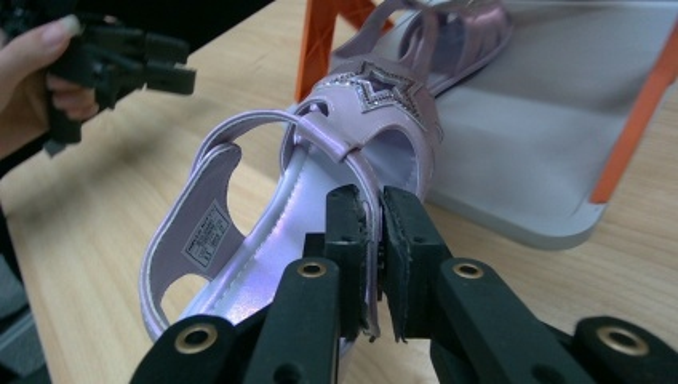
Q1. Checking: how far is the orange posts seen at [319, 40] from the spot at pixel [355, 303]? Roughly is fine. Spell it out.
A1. twenty-seven centimetres

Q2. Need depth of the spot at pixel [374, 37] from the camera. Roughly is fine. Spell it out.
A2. twenty-five centimetres

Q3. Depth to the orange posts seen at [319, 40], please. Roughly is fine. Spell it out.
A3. thirty centimetres

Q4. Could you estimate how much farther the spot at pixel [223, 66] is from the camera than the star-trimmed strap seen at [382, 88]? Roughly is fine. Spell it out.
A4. thirty-two centimetres

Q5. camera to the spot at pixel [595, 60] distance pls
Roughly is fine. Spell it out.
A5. twenty-five centimetres

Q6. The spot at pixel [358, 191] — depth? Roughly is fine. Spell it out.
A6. eleven centimetres

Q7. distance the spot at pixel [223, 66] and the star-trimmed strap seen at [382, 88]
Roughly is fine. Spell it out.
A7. thirty-eight centimetres

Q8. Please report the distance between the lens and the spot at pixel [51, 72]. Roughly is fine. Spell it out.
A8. twenty-seven centimetres

